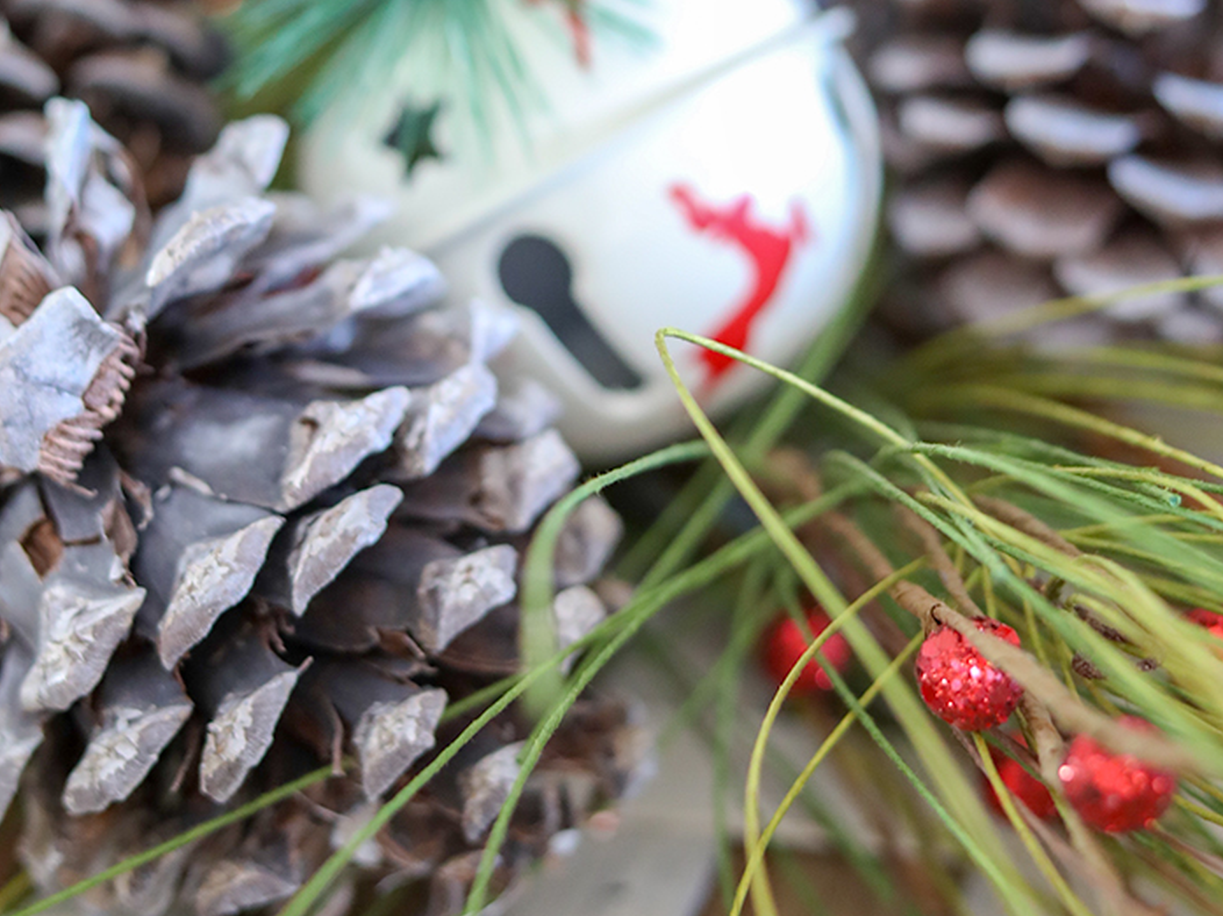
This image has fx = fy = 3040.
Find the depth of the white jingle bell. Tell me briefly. 30.3 cm from the camera.
